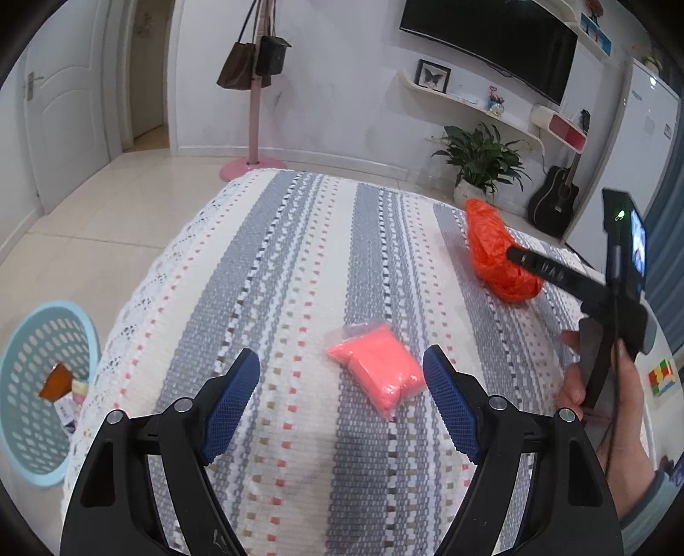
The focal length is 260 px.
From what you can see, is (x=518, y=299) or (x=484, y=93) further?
(x=484, y=93)

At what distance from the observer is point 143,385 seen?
5.33 inches

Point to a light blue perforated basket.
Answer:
[30,432]

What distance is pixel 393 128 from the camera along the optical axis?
128.0 cm

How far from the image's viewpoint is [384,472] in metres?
0.132

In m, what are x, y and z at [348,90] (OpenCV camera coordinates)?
(0.031, -1.034, 1.137)

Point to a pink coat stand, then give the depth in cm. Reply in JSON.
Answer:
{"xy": [252, 128], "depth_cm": 109.1}

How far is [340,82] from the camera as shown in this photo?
1.104 m

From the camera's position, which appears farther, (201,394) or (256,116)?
(256,116)

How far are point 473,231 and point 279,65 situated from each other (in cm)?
121.3

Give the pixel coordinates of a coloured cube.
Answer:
(660, 375)

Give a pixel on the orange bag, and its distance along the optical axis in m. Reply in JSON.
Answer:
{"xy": [496, 256], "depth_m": 0.249}

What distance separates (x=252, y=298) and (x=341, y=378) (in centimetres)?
9.7

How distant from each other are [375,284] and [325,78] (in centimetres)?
138.4

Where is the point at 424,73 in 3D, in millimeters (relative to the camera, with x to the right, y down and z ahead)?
(436, -1110, 1016)

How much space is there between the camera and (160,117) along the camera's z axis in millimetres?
1984

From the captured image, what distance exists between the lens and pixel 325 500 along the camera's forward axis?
11.5cm

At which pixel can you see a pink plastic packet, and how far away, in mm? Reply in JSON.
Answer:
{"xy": [377, 372], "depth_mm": 162}

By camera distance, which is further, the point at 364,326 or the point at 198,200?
the point at 198,200

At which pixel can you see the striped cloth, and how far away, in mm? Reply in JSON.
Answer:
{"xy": [278, 277], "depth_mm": 229}

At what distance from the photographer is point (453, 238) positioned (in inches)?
13.14

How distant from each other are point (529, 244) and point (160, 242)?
3.549 ft

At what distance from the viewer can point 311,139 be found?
1.348m
